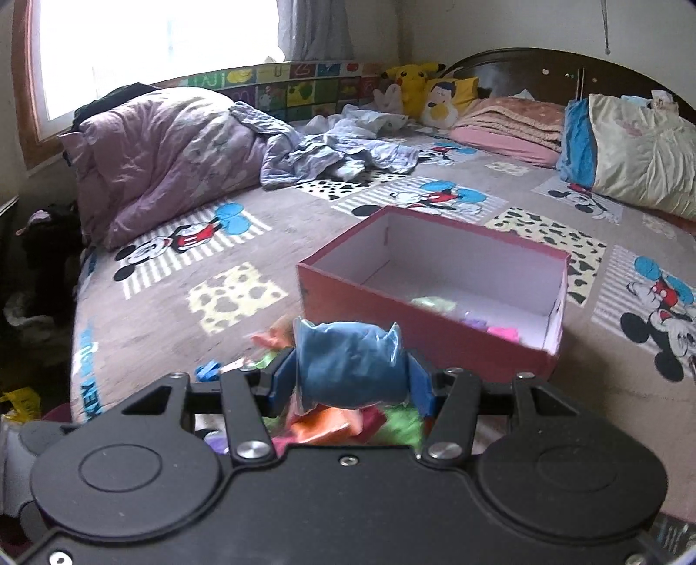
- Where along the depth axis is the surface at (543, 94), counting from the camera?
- around 1.220 metres
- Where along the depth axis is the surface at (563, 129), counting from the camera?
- around 0.961 metres
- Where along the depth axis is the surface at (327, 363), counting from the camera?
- around 0.125 metres
